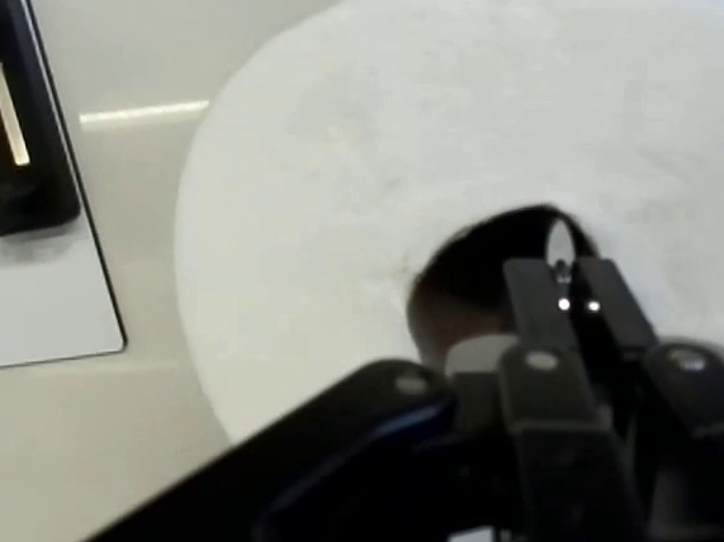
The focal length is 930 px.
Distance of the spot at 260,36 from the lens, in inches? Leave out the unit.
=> 20.1
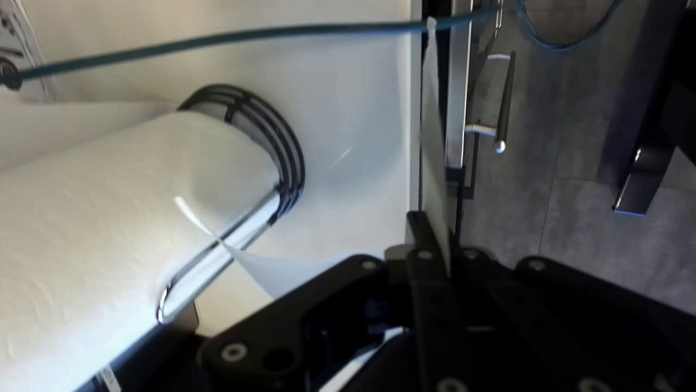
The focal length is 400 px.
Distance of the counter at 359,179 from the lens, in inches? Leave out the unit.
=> 16.1
